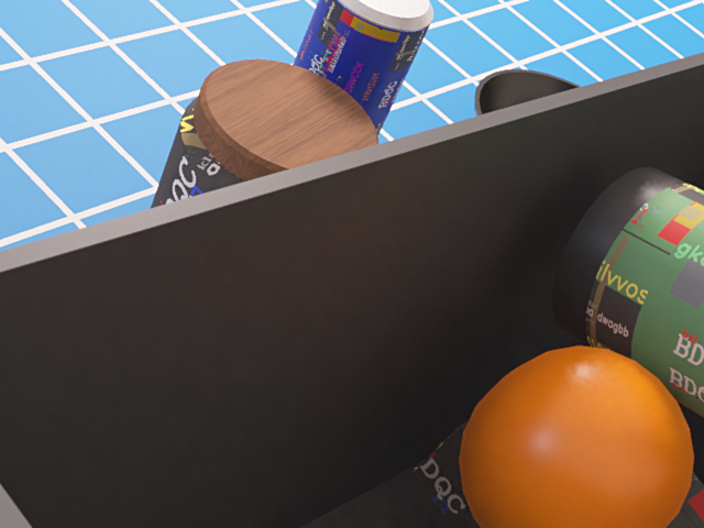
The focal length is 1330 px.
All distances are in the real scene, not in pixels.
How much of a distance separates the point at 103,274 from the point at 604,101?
201 millimetres

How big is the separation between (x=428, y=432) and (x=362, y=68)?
173 millimetres

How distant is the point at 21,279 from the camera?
288 millimetres

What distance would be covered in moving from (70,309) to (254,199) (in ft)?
0.176

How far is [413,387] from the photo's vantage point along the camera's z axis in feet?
1.684

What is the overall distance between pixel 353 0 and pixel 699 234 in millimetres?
236

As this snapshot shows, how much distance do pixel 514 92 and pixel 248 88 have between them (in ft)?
0.940

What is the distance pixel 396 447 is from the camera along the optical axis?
55.2 centimetres

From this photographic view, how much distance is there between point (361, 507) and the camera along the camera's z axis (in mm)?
560

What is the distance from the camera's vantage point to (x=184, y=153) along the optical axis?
1.862 ft

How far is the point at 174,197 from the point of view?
0.579 m

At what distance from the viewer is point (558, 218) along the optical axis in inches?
19.27

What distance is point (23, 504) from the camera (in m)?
0.363

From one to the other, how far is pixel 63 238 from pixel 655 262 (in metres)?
0.209

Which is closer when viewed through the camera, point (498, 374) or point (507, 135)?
point (507, 135)

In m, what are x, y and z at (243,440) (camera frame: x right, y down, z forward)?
(-0.036, 0.058, 0.436)

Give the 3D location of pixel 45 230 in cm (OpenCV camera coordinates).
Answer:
(-14.3, -1.6, 61.8)

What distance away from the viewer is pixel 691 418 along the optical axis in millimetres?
605

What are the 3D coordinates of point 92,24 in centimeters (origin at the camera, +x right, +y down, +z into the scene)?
(-14.7, -13.6, 75.3)
